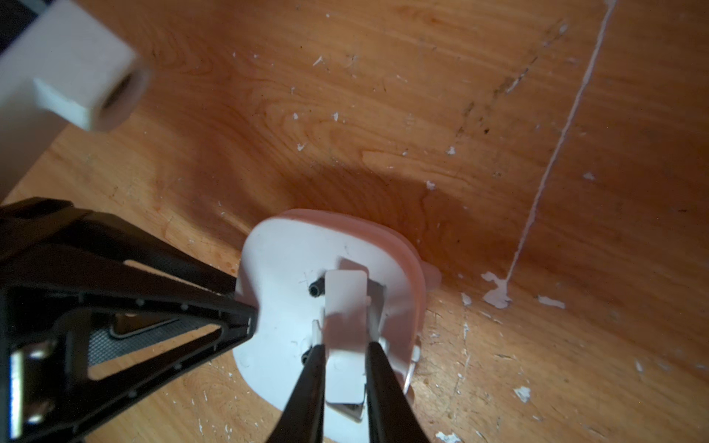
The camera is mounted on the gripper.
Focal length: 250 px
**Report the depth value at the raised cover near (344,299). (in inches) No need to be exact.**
About 4 in from the camera.

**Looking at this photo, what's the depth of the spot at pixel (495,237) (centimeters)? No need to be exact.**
It's roughly 12 cm from the lens.

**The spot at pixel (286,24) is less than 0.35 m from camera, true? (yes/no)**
yes

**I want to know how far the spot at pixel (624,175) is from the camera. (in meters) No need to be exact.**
About 0.10 m from the camera.

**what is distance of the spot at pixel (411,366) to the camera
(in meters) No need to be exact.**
Roughly 0.10 m.

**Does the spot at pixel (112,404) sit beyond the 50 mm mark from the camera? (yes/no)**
yes

